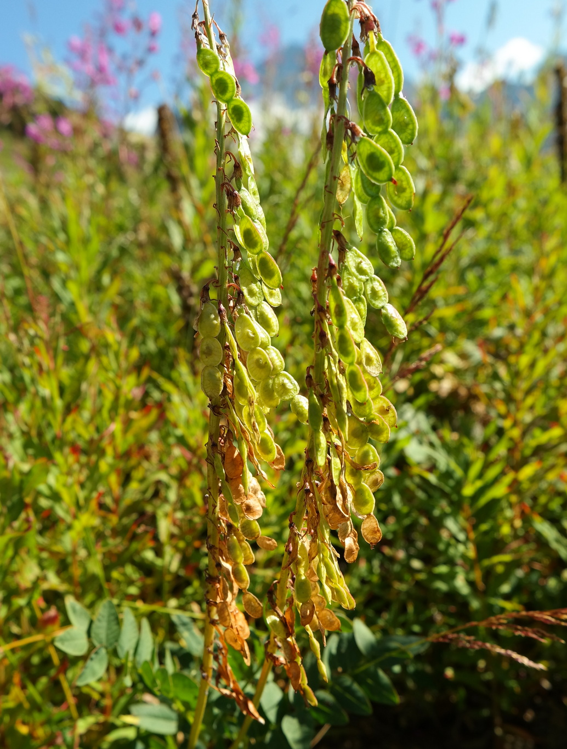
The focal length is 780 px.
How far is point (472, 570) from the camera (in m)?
0.33
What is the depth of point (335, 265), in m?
0.16
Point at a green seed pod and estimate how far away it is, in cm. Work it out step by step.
Location: (392, 63)
Edges: (383, 38), (401, 90)
Span in the image = sqrt((401 - 383)^2 + (90 - 38)^2) = 55 px
Real span: about 1.1 cm
Distance from the camera = focal length * real span / span in the image = 780 * 1.1 / 55 = 15.6 cm
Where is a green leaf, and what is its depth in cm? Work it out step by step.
Location: (143, 643)
Edges: (140, 667), (145, 617)
Span in the image = sqrt((145 - 140)^2 + (667 - 617)^2) = 50 px
Real span: about 1.6 cm
Distance from the camera = focal length * real span / span in the image = 780 * 1.6 / 50 = 25.0 cm
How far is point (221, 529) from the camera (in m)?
0.19
